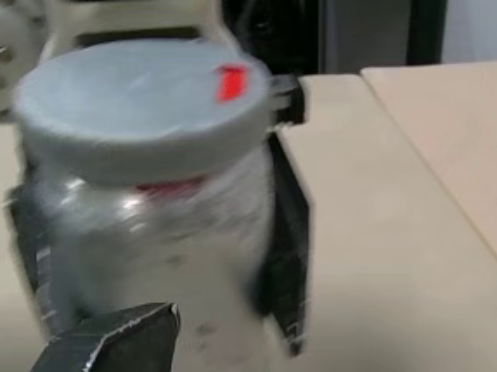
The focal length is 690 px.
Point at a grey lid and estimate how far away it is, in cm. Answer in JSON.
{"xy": [123, 111], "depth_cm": 12.5}
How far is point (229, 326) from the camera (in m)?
0.150
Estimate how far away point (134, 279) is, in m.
0.132
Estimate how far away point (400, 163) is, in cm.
56.5
